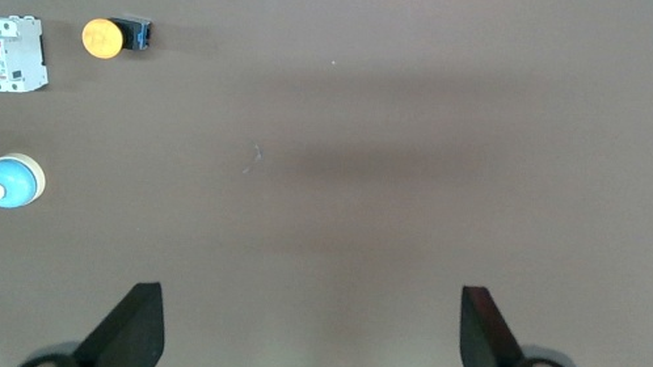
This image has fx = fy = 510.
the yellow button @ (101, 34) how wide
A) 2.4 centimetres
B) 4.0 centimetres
B
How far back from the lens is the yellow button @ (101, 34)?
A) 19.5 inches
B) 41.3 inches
A
